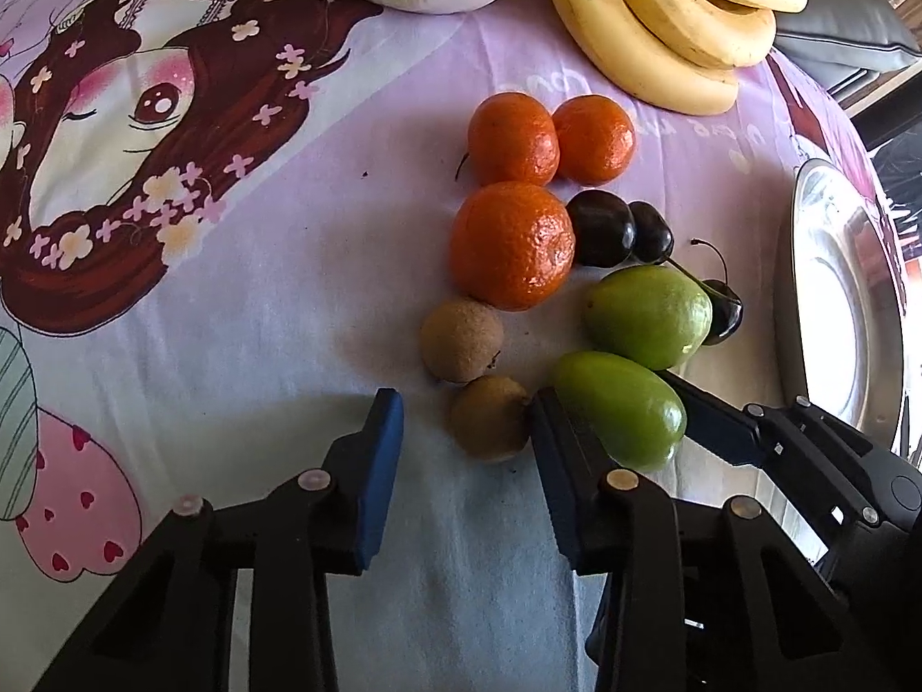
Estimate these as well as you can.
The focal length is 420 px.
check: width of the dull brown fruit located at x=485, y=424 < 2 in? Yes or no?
yes
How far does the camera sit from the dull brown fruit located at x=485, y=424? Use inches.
4.6 in
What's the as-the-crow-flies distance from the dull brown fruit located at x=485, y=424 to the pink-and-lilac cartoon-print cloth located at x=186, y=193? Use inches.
4.9 in
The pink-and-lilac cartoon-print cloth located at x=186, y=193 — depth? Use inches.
4.8 in
